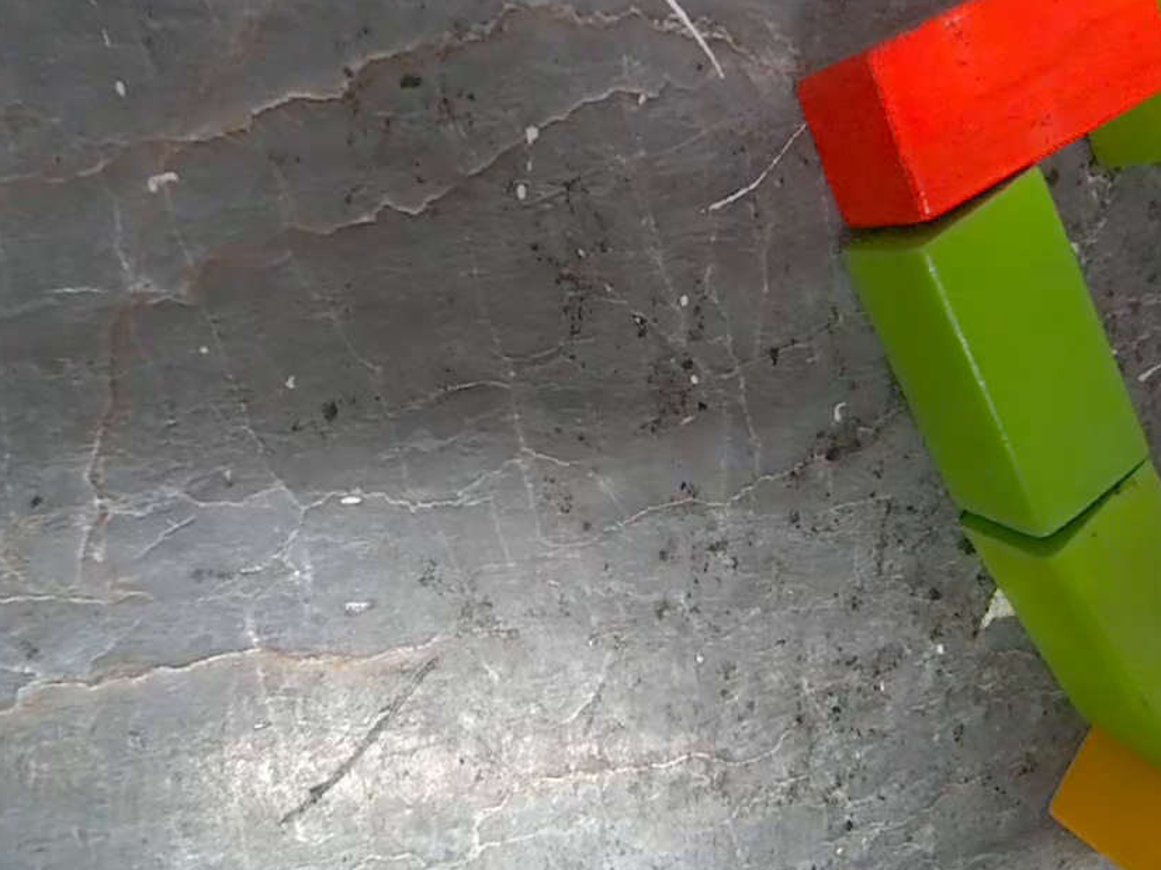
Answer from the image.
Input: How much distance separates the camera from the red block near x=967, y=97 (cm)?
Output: roughly 16.3 centimeters
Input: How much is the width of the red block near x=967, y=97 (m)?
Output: roughly 0.029 meters
